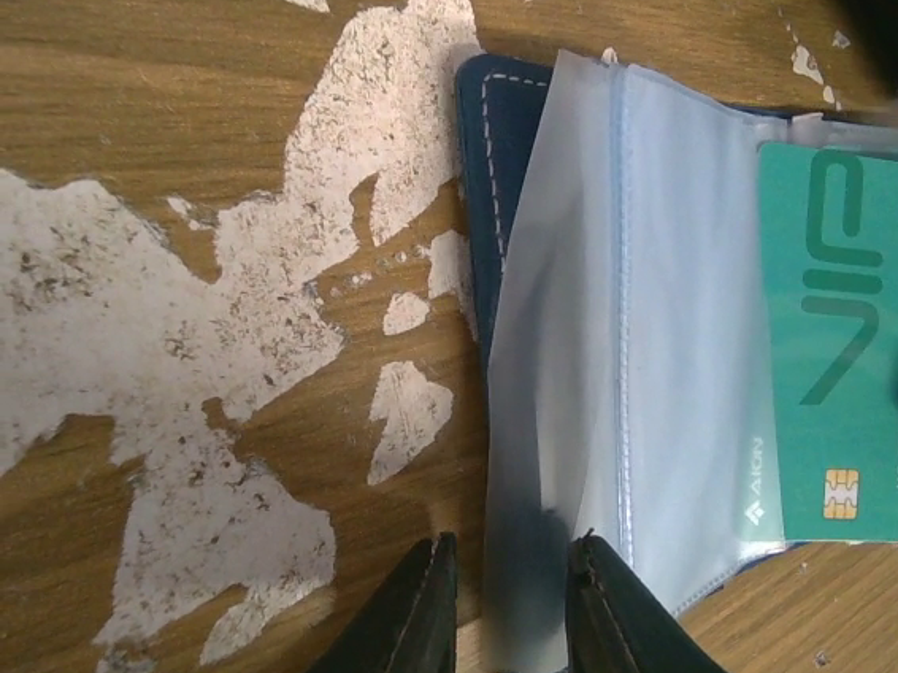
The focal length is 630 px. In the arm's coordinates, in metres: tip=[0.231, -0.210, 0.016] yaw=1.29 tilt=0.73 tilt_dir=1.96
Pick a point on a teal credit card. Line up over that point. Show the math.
Teal credit card: pixel (862, 232)
Where the gripper would land: (505, 575)
Error right in the picture: about 0.088 m
Error up in the picture: about 0.059 m
Picture right, in the arm's axes = (cos(yaw), sin(yaw)) = (cos(1.29), sin(1.29)) = (0.277, 0.961)
Picture up, in the arm's axes = (-sin(yaw), cos(yaw)) = (-0.961, 0.277)
Move = error right * picture right + error up * picture up = 0.088 * (0.277, 0.961) + 0.059 * (-0.961, 0.277) = (-0.032, 0.101) m
Target = tip + move = (0.231, -0.210) + (-0.032, 0.101) = (0.199, -0.109) m
Distance to move = sqrt((-0.032)^2 + 0.101^2) = 0.106 m
Lined up before moving (within 0.02 m)? 0.106 >= 0.02, so no
